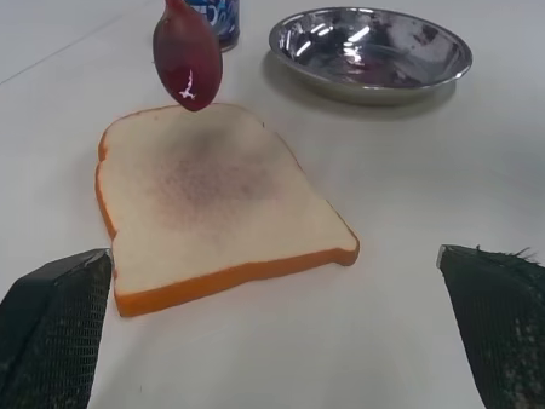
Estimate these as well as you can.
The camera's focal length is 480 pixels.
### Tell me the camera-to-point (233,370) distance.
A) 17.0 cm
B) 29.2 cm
A) 17.0 cm

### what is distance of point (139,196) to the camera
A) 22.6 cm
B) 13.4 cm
A) 22.6 cm

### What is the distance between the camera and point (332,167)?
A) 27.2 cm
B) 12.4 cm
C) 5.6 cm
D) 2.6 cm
A) 27.2 cm

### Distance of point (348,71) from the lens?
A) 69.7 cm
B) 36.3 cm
B) 36.3 cm

